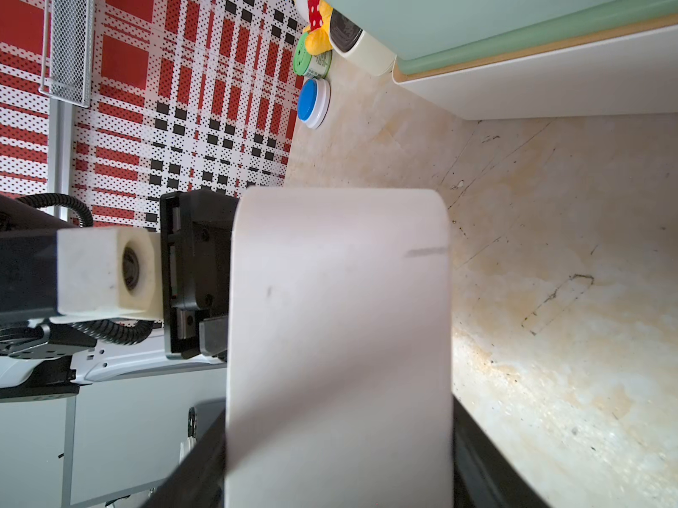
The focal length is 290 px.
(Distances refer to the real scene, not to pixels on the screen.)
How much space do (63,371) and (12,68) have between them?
0.477 metres

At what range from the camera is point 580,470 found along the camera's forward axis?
19.4 cm

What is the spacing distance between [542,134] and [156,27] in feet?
2.231

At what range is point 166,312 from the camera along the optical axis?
0.170 m

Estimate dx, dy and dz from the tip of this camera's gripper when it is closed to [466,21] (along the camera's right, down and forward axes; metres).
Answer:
(0.071, -0.168, 0.060)

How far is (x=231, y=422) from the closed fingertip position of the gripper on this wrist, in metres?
0.035

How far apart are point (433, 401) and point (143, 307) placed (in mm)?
124

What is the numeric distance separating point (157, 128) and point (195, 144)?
7.6cm

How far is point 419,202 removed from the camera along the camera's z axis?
84 mm

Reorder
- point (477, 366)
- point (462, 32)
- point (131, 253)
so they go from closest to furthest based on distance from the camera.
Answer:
point (131, 253) < point (462, 32) < point (477, 366)

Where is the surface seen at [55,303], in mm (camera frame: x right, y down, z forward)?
(-100, 16, 99)

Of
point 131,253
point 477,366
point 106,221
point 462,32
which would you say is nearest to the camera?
point 131,253

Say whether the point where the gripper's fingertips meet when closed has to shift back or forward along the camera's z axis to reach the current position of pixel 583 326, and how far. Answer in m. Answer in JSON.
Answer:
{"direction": "forward", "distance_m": 0.104}

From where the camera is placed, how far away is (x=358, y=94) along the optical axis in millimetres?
458

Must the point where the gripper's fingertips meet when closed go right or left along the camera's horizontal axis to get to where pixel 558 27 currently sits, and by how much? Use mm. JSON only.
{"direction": "right", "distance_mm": 106}

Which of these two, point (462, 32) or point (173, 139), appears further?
point (173, 139)

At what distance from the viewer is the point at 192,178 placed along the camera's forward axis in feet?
2.108

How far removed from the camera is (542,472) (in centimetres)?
21.2

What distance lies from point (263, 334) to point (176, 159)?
673 millimetres

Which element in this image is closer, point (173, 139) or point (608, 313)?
point (608, 313)

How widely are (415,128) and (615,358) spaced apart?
275 mm

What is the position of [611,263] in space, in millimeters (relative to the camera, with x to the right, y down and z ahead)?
(179, 6, 191)

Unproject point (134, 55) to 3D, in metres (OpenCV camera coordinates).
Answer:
(-0.393, -0.355, 0.533)

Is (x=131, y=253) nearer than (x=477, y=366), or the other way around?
(x=131, y=253)

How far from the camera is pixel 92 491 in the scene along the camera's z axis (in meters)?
0.778

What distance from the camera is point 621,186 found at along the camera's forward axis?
0.190m

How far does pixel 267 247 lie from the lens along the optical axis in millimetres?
77
